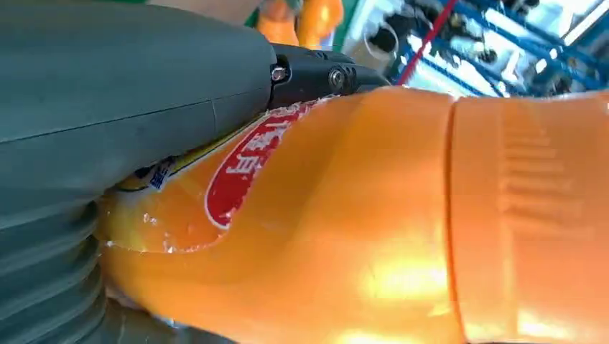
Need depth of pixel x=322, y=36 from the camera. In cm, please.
approximately 55.6 centimeters

